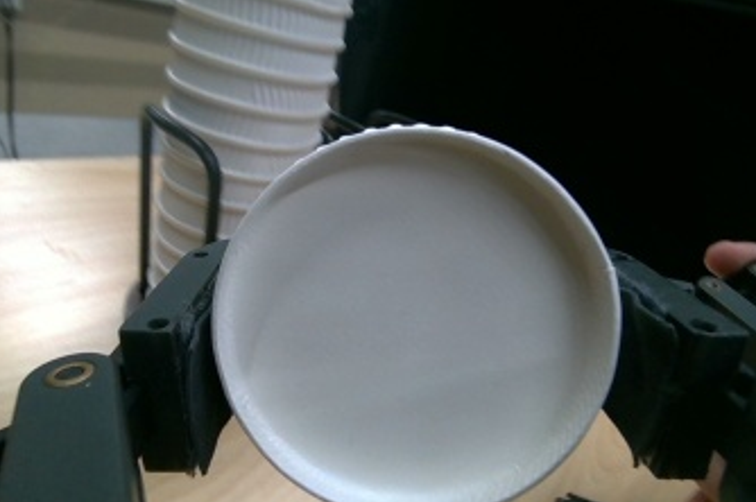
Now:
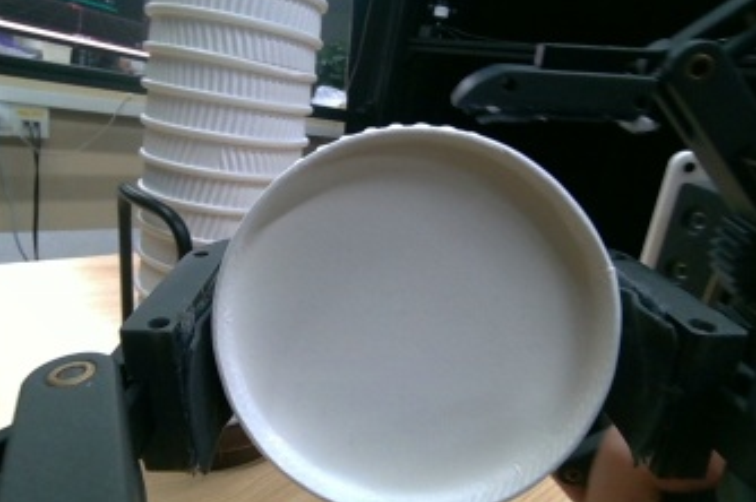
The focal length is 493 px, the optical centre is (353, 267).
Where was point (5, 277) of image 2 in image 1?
[6, 175]
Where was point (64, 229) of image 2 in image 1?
[41, 113]
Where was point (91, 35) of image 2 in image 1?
out of view
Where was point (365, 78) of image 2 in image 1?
out of view
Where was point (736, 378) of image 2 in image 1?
on the gripper
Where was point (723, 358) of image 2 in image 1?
on the gripper
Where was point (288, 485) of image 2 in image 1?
hidden
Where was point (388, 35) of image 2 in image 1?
out of view
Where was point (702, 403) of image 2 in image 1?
on the gripper
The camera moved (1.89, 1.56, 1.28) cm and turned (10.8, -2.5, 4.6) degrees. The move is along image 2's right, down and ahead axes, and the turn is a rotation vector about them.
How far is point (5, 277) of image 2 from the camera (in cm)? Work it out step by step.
In image 1: (6, 175)
Lens distortion: small
With the camera's turn undone = (6, 175) rotated by (-10.8, 2.5, -4.6) degrees = (39, 296)
Parallax in x = 39 - 5 = 34 px
Pixels from centre = 39 - 353 = -314 px
Depth = (focal length * move right - pixels from centre * move ahead) / parallax = (493 * 1.89 - (-314) * 1.28) / 34 = (931.77 - (-401.92)) / 34 = 1333.69 / 34 = 39.2 cm
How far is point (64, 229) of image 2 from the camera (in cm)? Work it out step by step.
In image 1: (41, 113)
Lens distortion: small
With the camera's turn undone = (41, 113) rotated by (-10.8, 2.5, -4.6) degrees = (73, 236)
Parallax in x = 73 - 64 = 9 px, too small to triangulate
Depth: about 144.1 cm
